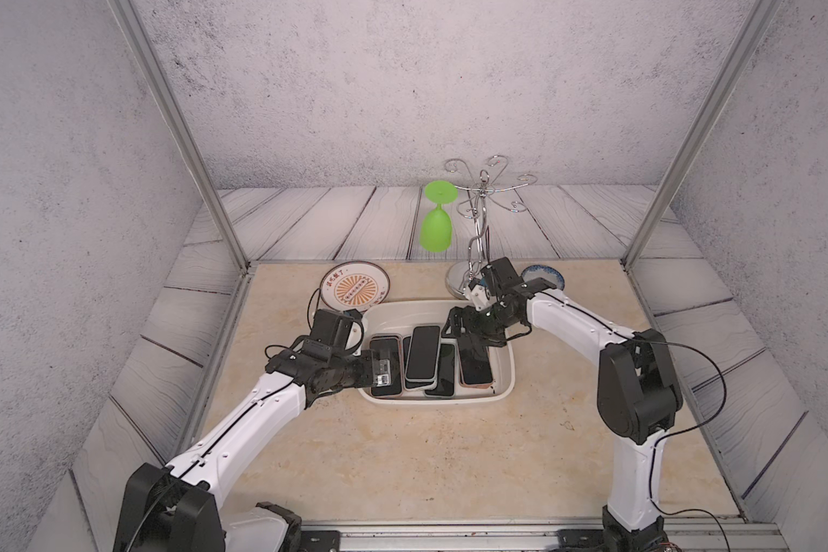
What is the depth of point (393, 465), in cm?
85.3
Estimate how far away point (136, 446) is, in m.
0.803
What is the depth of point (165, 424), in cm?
89.6
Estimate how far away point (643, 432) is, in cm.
53.8
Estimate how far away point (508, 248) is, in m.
1.244
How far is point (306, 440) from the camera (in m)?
0.894
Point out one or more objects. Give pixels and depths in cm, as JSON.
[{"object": "green plastic wine glass", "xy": [435, 235], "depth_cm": 99.7}]
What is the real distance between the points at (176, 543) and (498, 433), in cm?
65.3
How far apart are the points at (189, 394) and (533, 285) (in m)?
0.841
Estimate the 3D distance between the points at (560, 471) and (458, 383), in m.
0.279
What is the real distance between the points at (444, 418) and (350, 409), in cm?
21.4
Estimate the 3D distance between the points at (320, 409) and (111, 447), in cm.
38.5
